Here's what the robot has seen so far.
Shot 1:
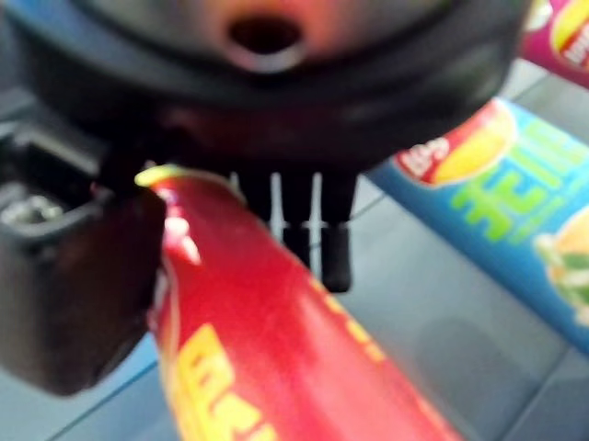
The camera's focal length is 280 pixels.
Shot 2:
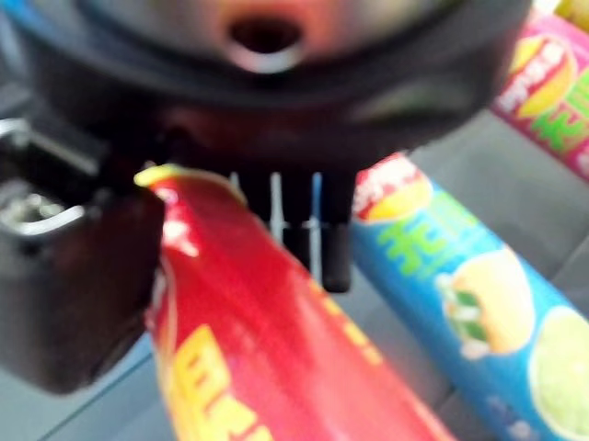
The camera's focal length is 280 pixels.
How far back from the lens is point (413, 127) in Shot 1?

58 mm

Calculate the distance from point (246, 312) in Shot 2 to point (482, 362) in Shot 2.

106 mm

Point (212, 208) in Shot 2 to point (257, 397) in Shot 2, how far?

54 mm

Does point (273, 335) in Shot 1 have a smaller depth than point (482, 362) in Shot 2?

Yes

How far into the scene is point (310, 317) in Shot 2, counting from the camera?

66 mm

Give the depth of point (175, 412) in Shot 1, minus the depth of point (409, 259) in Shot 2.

-65 mm

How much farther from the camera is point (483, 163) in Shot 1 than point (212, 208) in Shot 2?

27 mm

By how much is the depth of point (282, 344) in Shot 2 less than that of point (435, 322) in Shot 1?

143 mm

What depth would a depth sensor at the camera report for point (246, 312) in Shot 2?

65 mm

